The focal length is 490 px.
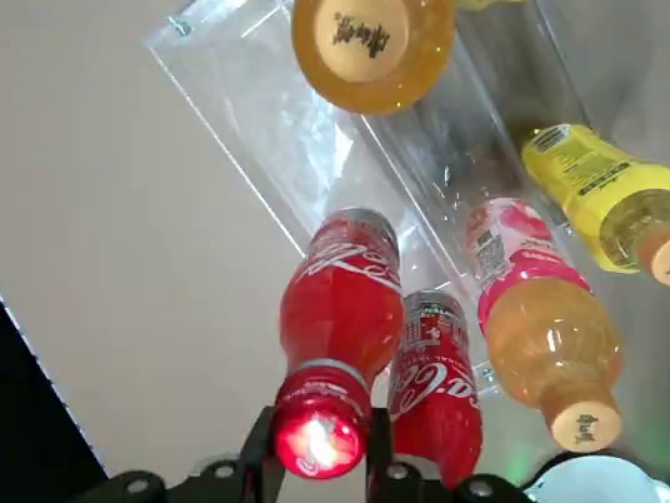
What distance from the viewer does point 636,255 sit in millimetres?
257

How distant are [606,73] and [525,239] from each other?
0.200 meters

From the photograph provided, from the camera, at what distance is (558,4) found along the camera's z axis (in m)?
0.390

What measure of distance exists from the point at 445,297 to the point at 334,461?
218 millimetres

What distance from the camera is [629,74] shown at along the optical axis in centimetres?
40.3

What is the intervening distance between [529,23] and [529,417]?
0.428 metres

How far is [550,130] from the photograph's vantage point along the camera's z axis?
412mm

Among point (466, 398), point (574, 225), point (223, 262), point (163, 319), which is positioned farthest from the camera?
point (163, 319)

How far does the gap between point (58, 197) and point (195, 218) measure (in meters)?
0.150

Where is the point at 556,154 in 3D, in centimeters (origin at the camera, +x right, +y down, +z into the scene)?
(17.3, -7.5, 37.4)

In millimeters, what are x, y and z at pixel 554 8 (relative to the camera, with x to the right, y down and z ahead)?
(177, -196, 391)

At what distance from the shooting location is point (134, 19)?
439 mm

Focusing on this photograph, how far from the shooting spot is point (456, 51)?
0.415m

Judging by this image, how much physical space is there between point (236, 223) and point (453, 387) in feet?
1.066

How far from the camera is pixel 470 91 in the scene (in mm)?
426

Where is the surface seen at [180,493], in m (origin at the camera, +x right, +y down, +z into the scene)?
(-0.034, 0.053, 0.104)

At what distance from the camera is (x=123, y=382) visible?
62.9 cm

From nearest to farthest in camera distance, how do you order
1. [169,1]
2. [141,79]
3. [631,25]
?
[631,25], [169,1], [141,79]

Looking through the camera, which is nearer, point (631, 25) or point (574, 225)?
point (574, 225)

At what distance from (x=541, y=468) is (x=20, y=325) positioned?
68.3 centimetres

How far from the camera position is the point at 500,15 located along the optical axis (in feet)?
1.308

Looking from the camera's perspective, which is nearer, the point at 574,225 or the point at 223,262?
the point at 574,225
